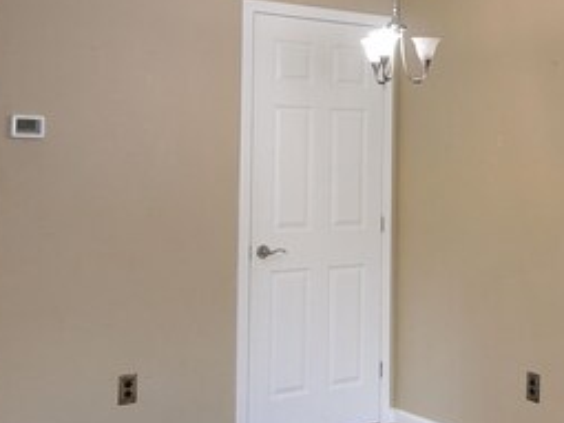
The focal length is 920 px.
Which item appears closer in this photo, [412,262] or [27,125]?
[27,125]

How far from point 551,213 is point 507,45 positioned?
81 centimetres

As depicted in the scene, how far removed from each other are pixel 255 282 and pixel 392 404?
105 cm

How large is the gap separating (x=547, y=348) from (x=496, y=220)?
649mm

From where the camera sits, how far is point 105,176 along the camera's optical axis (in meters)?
4.04

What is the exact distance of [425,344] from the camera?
4604 millimetres

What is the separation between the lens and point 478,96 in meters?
4.26

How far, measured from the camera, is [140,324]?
13.6 ft

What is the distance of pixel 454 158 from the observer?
4.42m

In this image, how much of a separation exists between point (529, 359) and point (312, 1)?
2.00 m

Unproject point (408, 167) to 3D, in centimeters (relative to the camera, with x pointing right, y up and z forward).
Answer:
(66, 23, 473)

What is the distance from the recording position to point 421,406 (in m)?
4.63

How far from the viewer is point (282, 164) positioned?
4487 mm

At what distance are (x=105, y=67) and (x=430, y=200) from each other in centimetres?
167

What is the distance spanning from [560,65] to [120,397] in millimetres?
2374

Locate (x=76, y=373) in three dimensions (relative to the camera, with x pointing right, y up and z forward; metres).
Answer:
(-0.84, -0.68, 4.00)

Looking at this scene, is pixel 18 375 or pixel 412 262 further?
pixel 412 262

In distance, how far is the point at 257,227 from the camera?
4411mm

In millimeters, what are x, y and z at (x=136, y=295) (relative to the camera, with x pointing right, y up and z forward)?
(-620, -367, 4122)

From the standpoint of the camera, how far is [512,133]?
4.07 m
